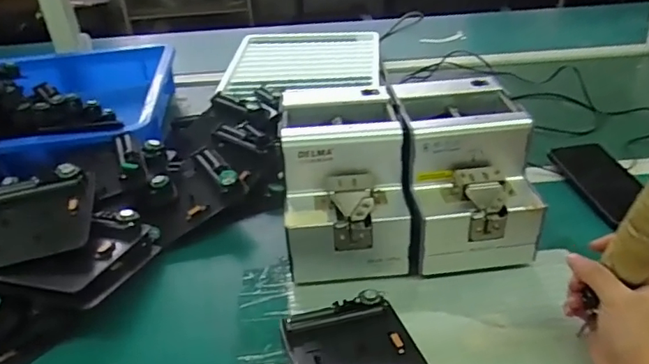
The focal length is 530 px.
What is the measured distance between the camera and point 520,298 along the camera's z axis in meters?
0.531

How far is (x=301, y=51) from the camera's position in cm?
112.8

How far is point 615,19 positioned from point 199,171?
1107 millimetres

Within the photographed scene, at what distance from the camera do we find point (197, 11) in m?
2.545

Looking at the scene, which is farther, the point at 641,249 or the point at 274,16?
the point at 274,16

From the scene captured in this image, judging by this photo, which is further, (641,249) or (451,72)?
(451,72)

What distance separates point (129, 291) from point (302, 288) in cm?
18.4

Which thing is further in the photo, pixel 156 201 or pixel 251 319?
pixel 156 201

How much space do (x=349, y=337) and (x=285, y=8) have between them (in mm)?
2168

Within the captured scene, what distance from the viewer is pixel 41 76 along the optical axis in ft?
3.414

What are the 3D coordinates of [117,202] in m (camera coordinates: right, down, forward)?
(-0.246, 0.025, 0.643)

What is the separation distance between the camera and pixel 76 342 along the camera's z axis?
0.515 metres

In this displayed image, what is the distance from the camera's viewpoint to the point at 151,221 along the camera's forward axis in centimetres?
63.6

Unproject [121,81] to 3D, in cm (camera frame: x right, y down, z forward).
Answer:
(-39.8, -19.6, 106.7)

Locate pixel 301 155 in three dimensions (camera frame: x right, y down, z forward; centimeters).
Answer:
(-2.4, -2.6, 54.4)

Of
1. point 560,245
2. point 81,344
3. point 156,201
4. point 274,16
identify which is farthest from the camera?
point 274,16

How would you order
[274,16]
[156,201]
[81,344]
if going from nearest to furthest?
[81,344] → [156,201] → [274,16]

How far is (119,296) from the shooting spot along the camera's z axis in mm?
560

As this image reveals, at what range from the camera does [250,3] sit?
2454 mm

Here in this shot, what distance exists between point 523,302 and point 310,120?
301 millimetres

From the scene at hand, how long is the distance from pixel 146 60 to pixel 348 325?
30.10 inches

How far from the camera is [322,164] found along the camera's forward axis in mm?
547

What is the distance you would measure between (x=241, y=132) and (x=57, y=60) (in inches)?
20.10
